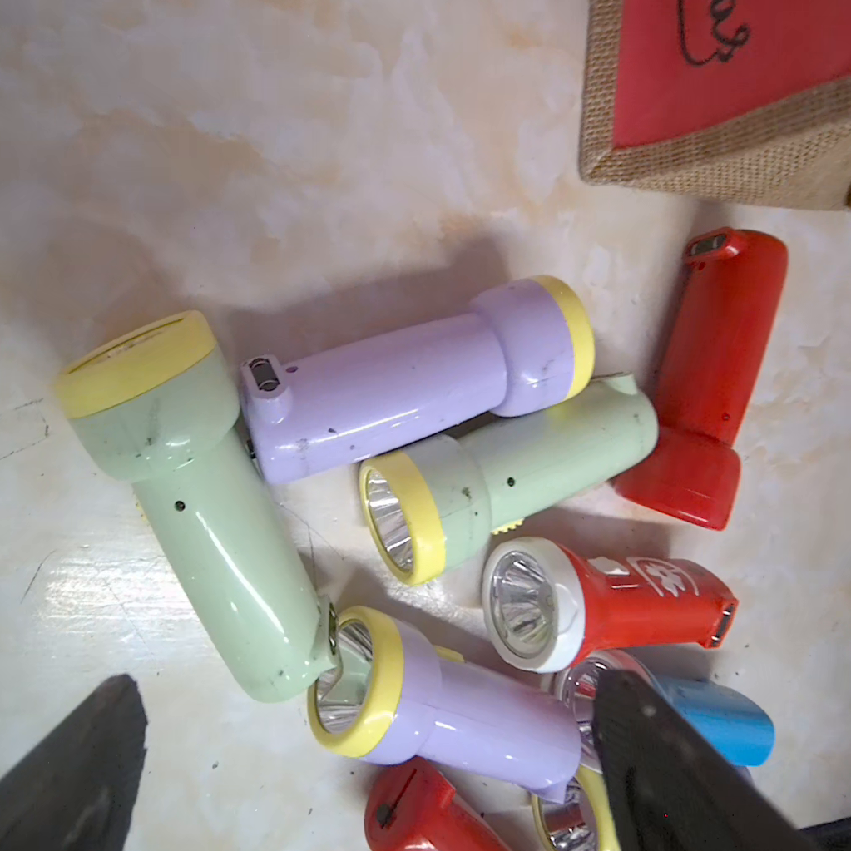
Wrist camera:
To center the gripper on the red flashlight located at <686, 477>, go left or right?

right

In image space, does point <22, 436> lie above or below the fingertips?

above

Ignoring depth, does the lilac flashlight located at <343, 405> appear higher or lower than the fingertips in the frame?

higher

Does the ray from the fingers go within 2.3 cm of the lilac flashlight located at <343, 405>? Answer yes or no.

yes

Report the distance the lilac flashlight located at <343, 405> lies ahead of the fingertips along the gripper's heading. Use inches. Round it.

about 4 in

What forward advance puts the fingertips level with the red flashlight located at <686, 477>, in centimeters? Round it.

about 13 cm

